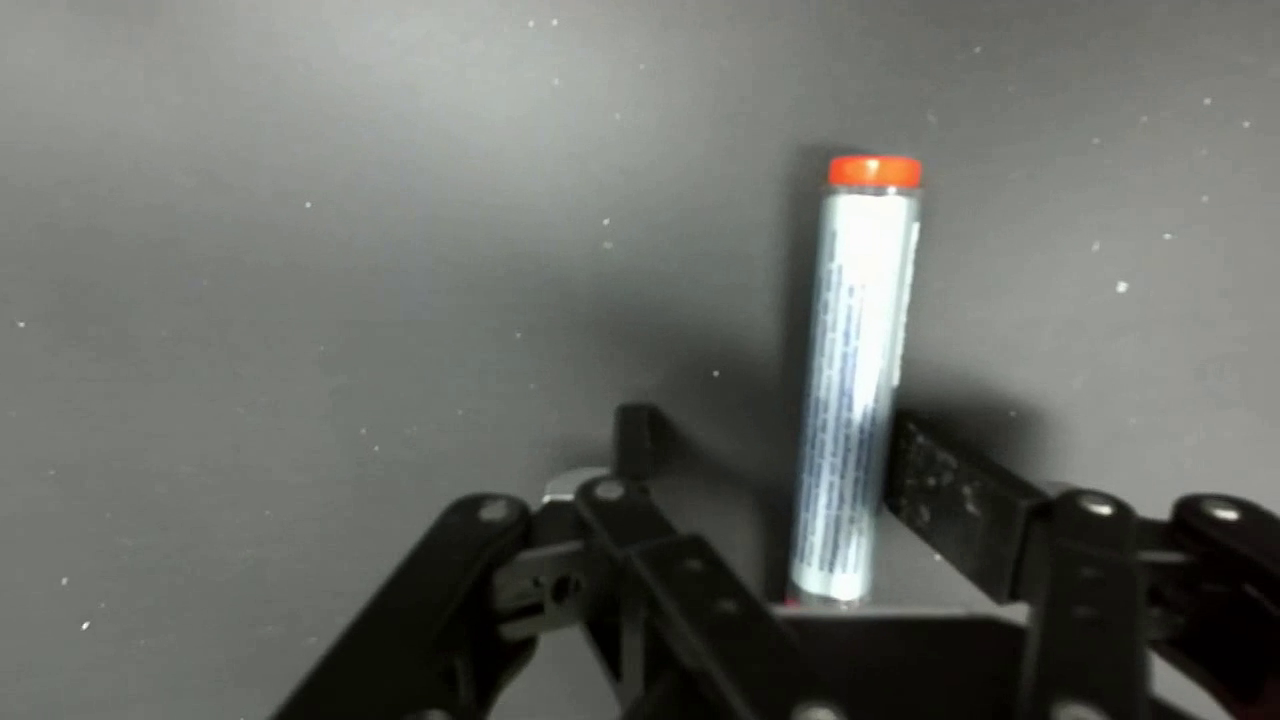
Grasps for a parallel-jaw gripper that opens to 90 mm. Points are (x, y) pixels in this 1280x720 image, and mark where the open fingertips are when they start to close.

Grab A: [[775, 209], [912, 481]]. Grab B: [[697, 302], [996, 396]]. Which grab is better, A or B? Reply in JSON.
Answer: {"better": "B", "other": "slips"}

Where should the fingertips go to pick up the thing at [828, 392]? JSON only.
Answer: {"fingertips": [[750, 382], [940, 398]]}

